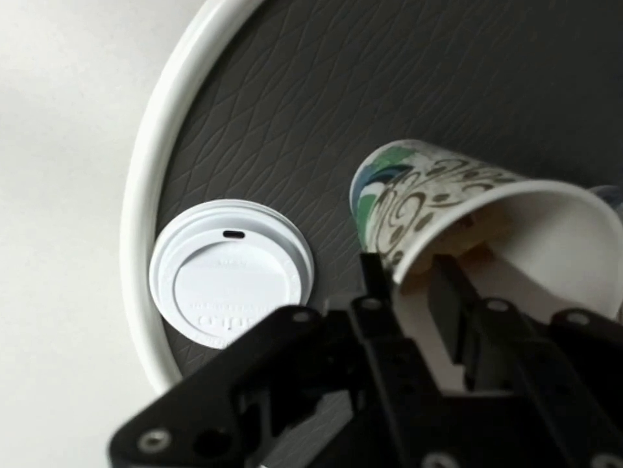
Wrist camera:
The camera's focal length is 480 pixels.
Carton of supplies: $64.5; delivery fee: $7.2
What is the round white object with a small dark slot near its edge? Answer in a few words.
A plastic cup lid

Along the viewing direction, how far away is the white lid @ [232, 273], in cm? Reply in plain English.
The white lid @ [232, 273] sits about 25.9 cm away.

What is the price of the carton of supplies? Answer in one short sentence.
The carton of supplies costs $64.5.

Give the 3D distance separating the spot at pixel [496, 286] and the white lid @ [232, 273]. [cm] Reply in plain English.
I'd say 13.5 cm.

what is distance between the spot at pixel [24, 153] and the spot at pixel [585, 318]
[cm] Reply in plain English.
Estimated: 26.9 cm.

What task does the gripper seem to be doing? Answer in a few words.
Gripping a paper cup

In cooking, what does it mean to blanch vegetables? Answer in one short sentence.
It means boiling them briefly and then cooling them quickly in ice water.

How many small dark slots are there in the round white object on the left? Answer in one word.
One

